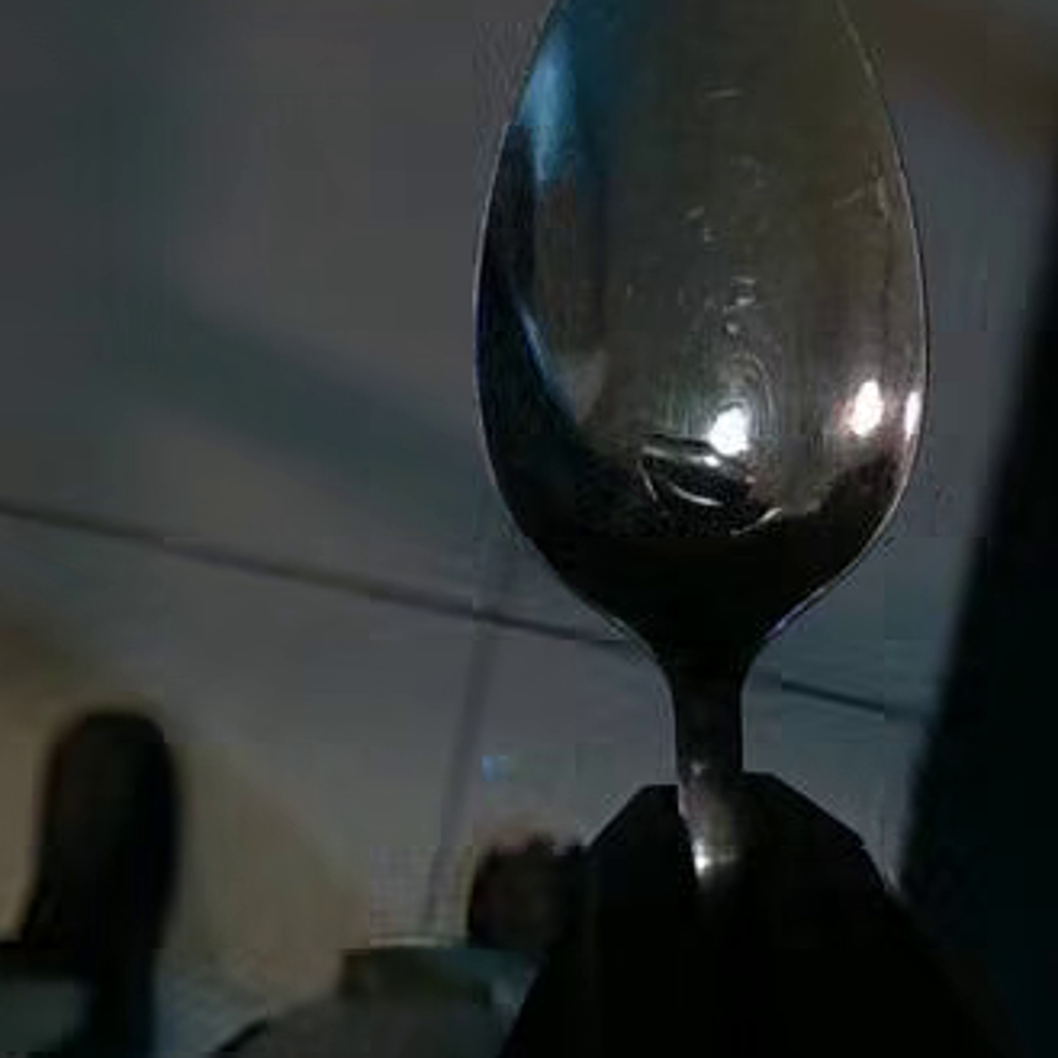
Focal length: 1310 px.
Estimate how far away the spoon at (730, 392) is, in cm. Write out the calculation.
True size ~ 3.9 cm
Edges: (477, 392), (924, 392)
Apparent size = 924 - 477 = 447 px
Distance from the camera = focal length * true size / apparent size = 1310 * 3.9 / 447 = 11.4 cm
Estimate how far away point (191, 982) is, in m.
0.647
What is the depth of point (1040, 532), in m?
0.616
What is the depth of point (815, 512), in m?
0.110
